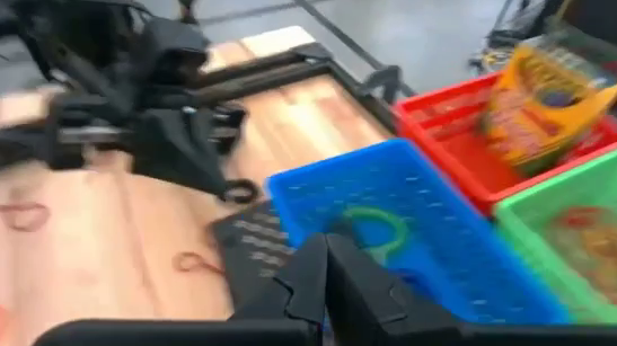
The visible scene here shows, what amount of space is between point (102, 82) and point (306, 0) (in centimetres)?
292.2

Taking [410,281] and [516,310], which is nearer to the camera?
[516,310]

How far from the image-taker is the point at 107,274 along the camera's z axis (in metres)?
0.393

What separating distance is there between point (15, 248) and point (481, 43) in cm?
281.2

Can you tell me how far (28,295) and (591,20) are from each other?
2.497m

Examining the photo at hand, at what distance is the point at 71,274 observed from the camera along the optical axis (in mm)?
391

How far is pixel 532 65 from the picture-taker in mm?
294

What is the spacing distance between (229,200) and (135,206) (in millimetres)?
120

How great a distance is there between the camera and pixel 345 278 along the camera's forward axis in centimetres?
7.7

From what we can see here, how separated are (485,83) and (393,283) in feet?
1.041

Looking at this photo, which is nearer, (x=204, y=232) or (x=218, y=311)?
(x=218, y=311)

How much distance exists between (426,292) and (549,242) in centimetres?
11.2

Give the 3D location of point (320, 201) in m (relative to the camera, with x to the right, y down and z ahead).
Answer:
(0.009, 0.021, 0.273)

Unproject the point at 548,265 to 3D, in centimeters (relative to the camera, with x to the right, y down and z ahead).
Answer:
(13.9, 5.4, 21.4)

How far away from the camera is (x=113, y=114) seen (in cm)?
26.9

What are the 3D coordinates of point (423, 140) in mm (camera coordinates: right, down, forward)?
(87, -25, 281)

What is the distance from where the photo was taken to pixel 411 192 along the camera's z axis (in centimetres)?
27.7

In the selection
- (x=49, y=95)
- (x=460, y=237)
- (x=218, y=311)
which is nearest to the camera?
(x=460, y=237)

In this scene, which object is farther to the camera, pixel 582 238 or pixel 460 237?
pixel 582 238

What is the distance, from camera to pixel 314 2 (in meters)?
2.895

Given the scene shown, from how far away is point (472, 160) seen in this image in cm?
34.4

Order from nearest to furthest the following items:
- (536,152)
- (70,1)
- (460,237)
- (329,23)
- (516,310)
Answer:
(516,310) → (460,237) → (70,1) → (536,152) → (329,23)

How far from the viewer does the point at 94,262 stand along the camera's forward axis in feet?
1.322
